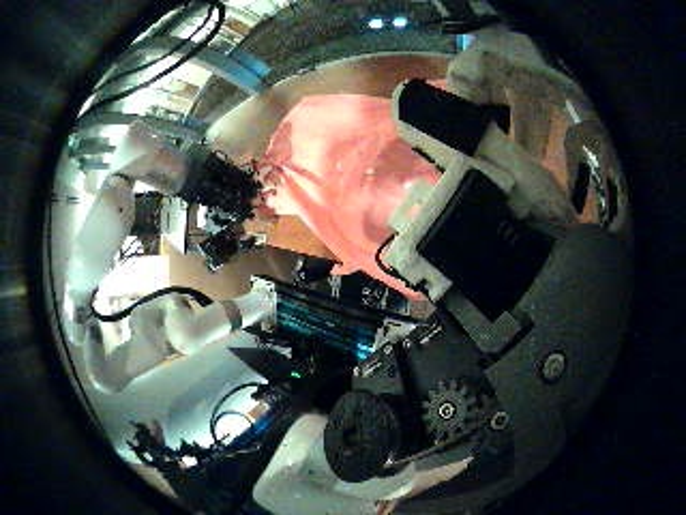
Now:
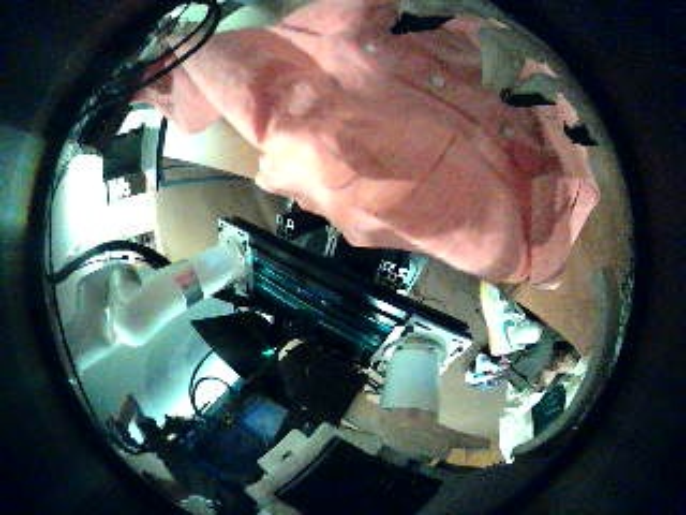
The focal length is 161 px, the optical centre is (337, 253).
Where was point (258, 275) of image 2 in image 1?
[280, 313]
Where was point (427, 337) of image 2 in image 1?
[401, 331]
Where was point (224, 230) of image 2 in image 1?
[255, 283]
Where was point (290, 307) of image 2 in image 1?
[304, 334]
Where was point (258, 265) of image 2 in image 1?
[281, 305]
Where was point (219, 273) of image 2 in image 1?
[253, 310]
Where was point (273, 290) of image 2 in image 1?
[291, 323]
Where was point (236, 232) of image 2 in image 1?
[265, 284]
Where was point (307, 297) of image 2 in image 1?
[317, 322]
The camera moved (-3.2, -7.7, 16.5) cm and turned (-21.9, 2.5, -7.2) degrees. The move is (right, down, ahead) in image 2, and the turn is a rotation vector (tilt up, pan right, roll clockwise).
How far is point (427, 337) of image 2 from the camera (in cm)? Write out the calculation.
In image 1: (401, 331)
Lens distortion: too large to triangulate
Depth ≈ 22.7 cm
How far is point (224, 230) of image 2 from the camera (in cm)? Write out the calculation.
In image 1: (255, 283)
Lens distortion: too large to triangulate
Depth ≈ 34.6 cm
